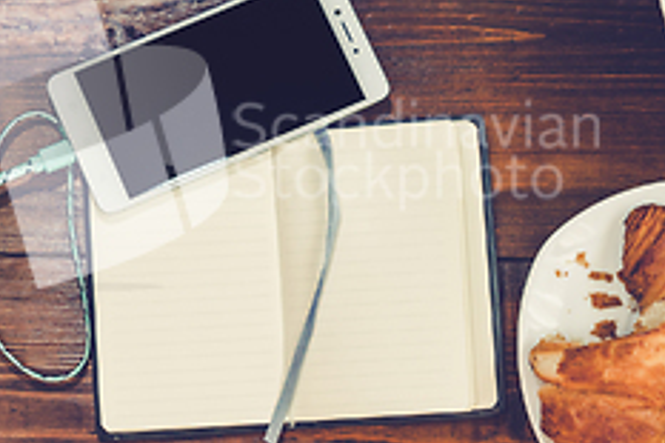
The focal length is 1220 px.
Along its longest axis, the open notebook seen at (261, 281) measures 20.3 cm.
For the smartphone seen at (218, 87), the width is 7.1 cm.
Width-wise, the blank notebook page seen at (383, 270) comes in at 10.0 cm.
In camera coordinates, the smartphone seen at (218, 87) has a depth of 59.7 cm.
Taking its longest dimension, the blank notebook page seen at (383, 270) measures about 14.3 cm.
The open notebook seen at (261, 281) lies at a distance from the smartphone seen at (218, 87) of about 9.9 cm.
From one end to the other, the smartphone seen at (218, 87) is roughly 15.1 cm.
